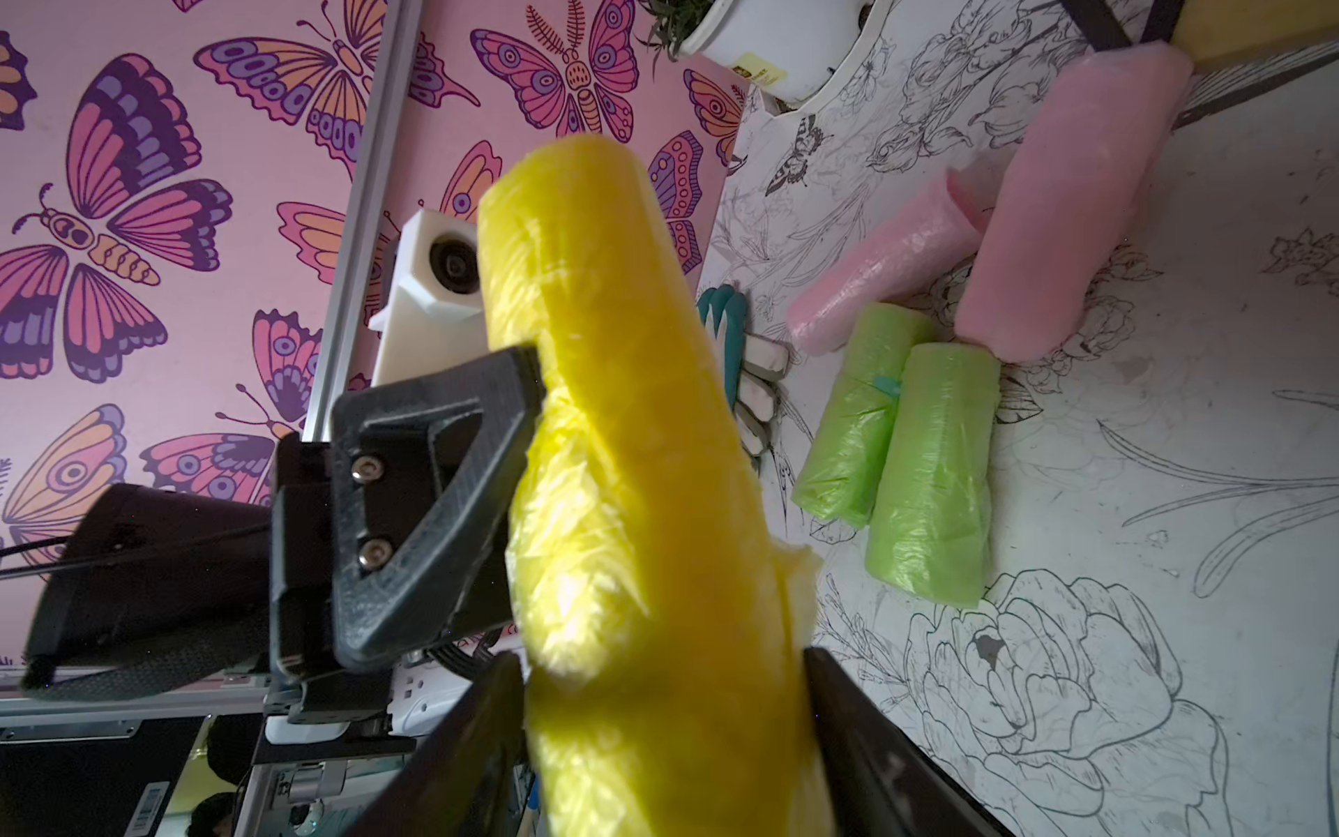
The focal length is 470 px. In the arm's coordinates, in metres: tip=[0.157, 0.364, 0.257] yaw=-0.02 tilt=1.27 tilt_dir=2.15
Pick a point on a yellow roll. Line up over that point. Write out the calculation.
Yellow roll: pixel (662, 602)
Going straight down, the gripper lands at: (660, 679)
Gap right in the image ≈ 0.024 m
Gap up in the image ≈ 0.011 m
Image right, in the arm's axes = (cos(yaw), sin(yaw)) = (cos(-0.02), sin(-0.02)) = (1.000, -0.020)
Image up, in the arm's axes = (-sin(yaw), cos(yaw)) = (0.020, 1.000)
Move = gap right * image right + gap up * image up = 0.024 * (1.000, -0.020) + 0.011 * (0.020, 1.000) = (0.024, 0.011) m
Target = tip + move = (0.157, 0.364) + (0.024, 0.011) = (0.181, 0.375) m
Distance to move = sqrt(0.024^2 + 0.011^2) = 0.026 m
Lined up already (within 0.02 m)? 0.026 >= 0.02, so no
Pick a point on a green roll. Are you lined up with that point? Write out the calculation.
Green roll: pixel (839, 475)
Going straight down, the gripper lands at: (660, 679)
Gap right in the image ≈ -0.113 m (as if seen from straight overhead; perspective puts the point's pixel right of the landing spot)
Gap up in the image ≈ 0.105 m
Image right, in the arm's axes = (cos(yaw), sin(yaw)) = (cos(-0.02), sin(-0.02)) = (1.000, -0.020)
Image up, in the arm's axes = (-sin(yaw), cos(yaw)) = (0.020, 1.000)
Move = gap right * image right + gap up * image up = -0.113 * (1.000, -0.020) + 0.105 * (0.020, 1.000) = (-0.111, 0.107) m
Target = tip + move = (0.157, 0.364) + (-0.111, 0.107) = (0.046, 0.471) m
Distance to move = sqrt((-0.111)^2 + 0.107^2) = 0.154 m
Lined up (within 0.02 m)? 0.154 >= 0.02, so no
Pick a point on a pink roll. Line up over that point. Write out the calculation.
Pink roll: pixel (1076, 176)
Going straight down, the gripper lands at: (660, 679)
Gap right in the image ≈ 0.049 m
Gap up in the image ≈ 0.204 m
Image right, in the arm's axes = (cos(yaw), sin(yaw)) = (cos(-0.02), sin(-0.02)) = (1.000, -0.020)
Image up, in the arm's axes = (-sin(yaw), cos(yaw)) = (0.020, 1.000)
Move = gap right * image right + gap up * image up = 0.049 * (1.000, -0.020) + 0.204 * (0.020, 1.000) = (0.053, 0.203) m
Target = tip + move = (0.157, 0.364) + (0.053, 0.203) = (0.210, 0.567) m
Distance to move = sqrt(0.053^2 + 0.203^2) = 0.210 m
Lined up already (within 0.02 m)? 0.210 >= 0.02, so no
